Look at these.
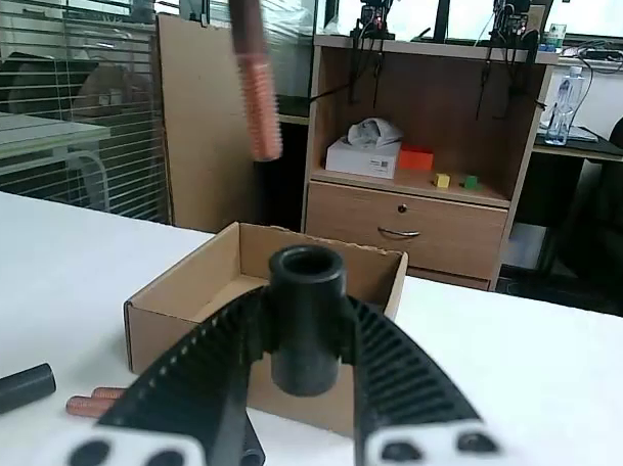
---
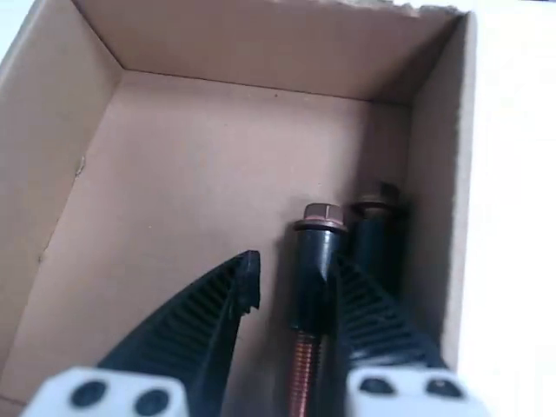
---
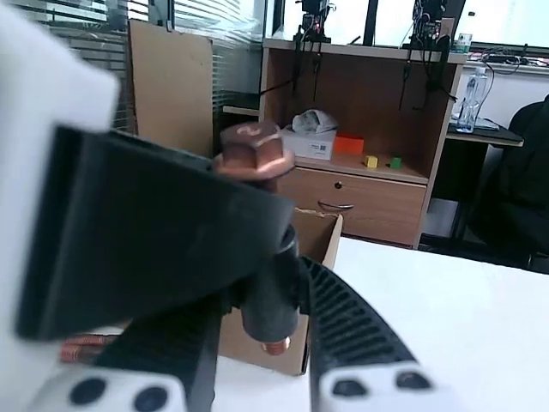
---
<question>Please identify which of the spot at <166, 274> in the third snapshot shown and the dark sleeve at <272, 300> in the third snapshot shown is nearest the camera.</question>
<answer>the spot at <166, 274> in the third snapshot shown</answer>
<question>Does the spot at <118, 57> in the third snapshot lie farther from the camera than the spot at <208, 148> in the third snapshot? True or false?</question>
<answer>false</answer>
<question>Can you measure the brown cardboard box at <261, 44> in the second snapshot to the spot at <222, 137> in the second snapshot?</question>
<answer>4.3 cm</answer>
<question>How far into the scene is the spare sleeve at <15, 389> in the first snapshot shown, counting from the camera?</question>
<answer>25.8 cm</answer>
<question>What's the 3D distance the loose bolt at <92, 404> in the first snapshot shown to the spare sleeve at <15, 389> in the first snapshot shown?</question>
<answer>4.3 cm</answer>
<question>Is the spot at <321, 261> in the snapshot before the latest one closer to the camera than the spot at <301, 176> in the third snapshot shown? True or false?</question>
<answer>true</answer>
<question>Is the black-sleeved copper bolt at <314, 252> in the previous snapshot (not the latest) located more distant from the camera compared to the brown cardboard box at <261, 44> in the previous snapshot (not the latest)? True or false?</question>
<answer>false</answer>
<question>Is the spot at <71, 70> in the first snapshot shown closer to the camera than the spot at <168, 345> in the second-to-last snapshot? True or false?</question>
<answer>false</answer>
